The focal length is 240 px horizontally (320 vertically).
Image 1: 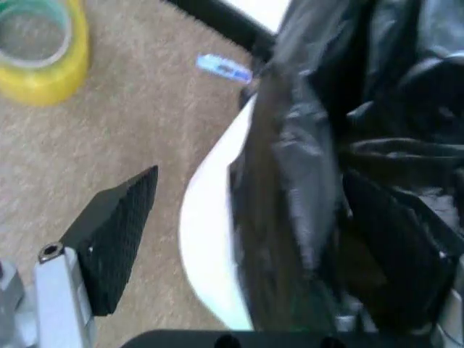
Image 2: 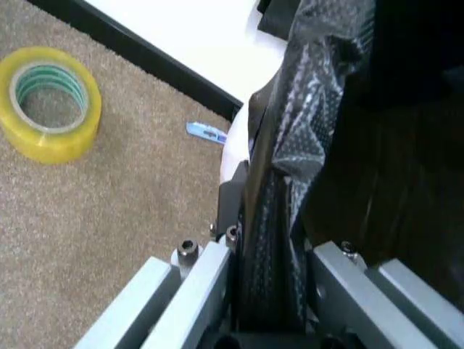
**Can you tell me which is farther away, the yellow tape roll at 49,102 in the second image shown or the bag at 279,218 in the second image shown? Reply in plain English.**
Of the yellow tape roll at 49,102 in the second image shown and the bag at 279,218 in the second image shown, the more remote from the camera is the yellow tape roll.

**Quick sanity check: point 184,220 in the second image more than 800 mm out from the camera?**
No.

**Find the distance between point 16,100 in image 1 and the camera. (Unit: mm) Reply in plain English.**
The range from the camera to point 16,100 in image 1 is 289 mm.

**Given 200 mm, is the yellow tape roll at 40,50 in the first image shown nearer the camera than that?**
No.

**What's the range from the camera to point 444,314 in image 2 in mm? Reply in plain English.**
The distance from the camera to point 444,314 in image 2 is 63 mm.

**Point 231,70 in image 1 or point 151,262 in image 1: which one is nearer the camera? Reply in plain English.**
Point 231,70 in image 1 and point 151,262 in image 1 differ in depth, and the closer of them is point 151,262 in image 1.

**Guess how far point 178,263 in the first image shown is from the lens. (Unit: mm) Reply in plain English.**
From where the picture was taken, point 178,263 in the first image shown is about 341 mm away.

